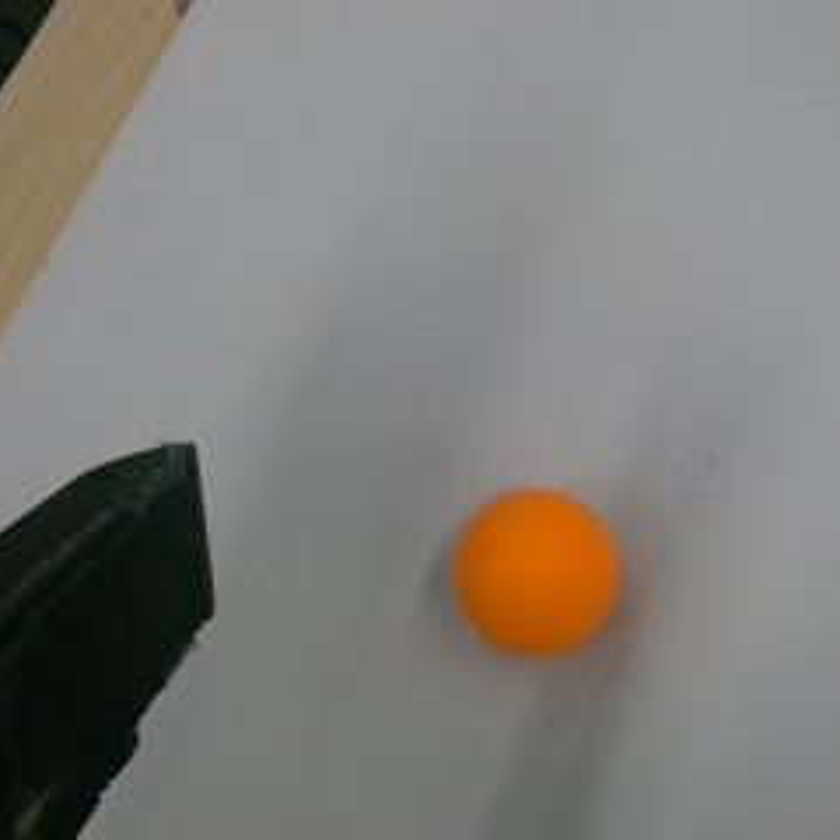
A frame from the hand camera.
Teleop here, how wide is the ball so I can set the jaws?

40 millimeters

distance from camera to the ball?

176 millimeters

